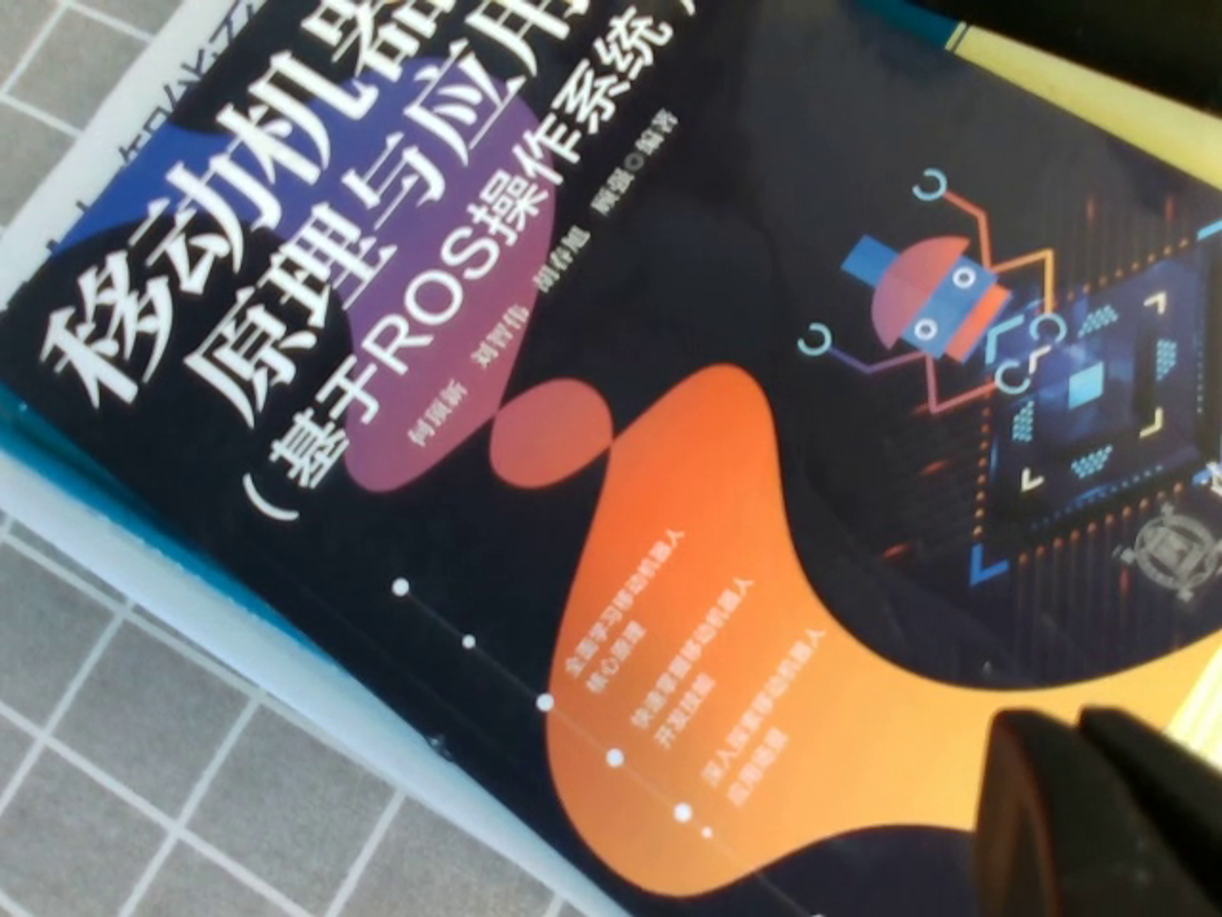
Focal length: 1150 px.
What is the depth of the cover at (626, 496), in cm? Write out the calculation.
Actual size ≈ 17.3 cm
Edges: (429, 734), (981, 68)
Apparent size = √((981 - 429)² + (734 - 68)²) = 865 px
Distance = focal length · actual size / apparent size = 1150 · 17.3 / 865 = 23.0 cm
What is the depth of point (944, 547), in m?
0.21
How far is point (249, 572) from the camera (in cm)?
23.8
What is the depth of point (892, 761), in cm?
20.3
